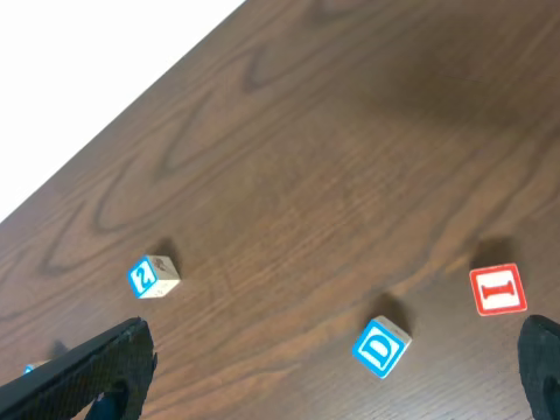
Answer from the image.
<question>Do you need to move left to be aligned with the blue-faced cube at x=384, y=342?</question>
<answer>No</answer>
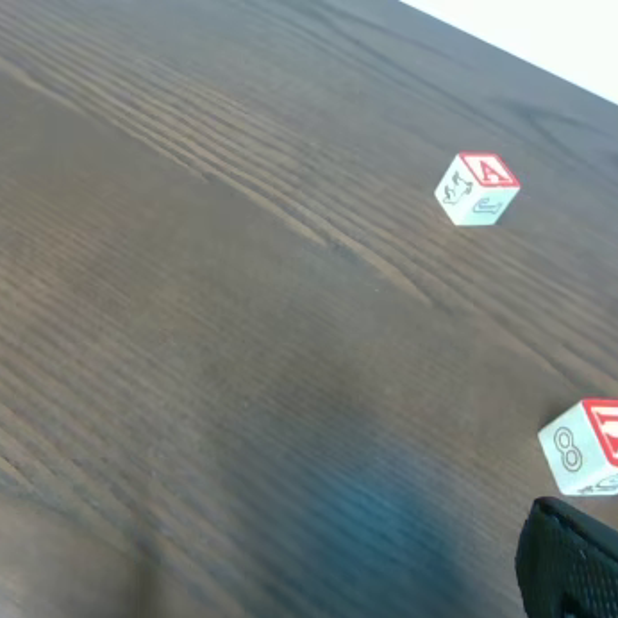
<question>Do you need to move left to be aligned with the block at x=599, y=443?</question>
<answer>No</answer>
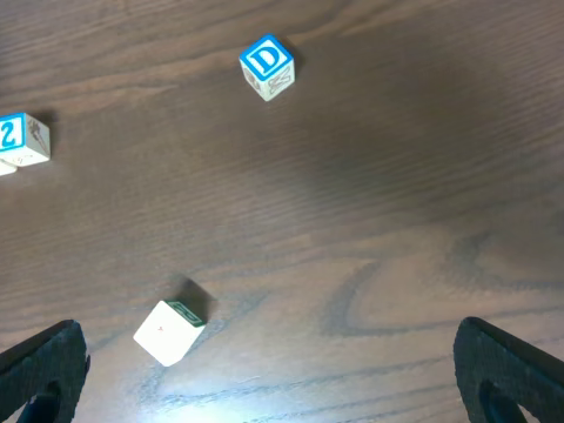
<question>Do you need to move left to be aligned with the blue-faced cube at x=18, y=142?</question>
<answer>Yes</answer>
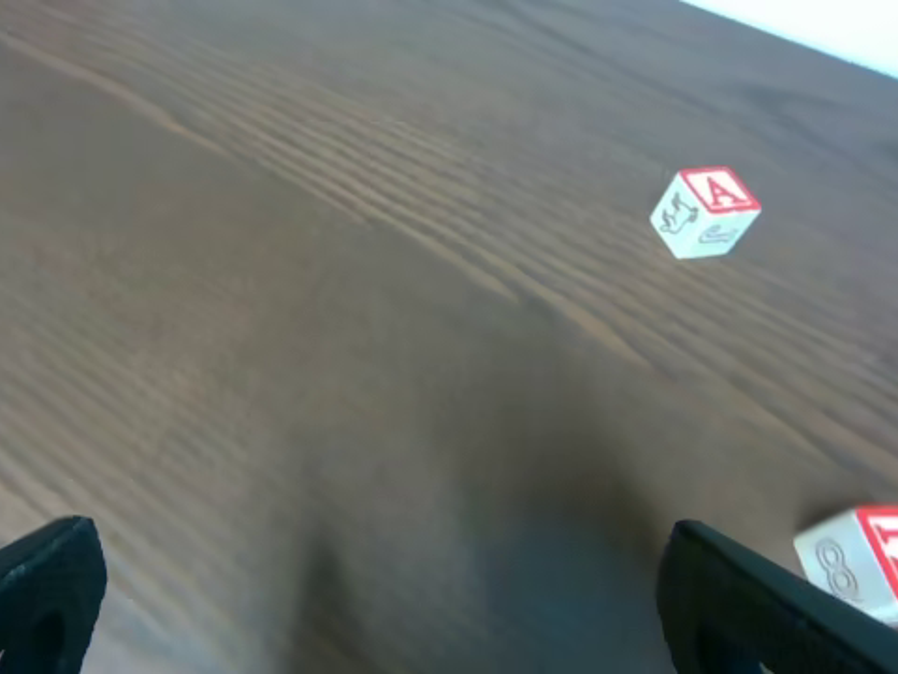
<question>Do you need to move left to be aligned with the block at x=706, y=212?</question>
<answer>No</answer>
